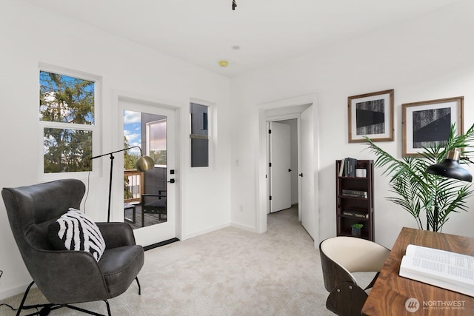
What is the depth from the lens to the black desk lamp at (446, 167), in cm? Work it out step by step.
Edges: (426, 169), (472, 178)
True size parallel to the image plane ~ 22.9 cm
Apparent size = sqrt((472 - 426)**2 + (178 - 169)**2) = 47 px
Focal length ~ 240 px
Distance = focal length * true size / apparent size = 240 * 22.9 / 47 = 116.9 cm
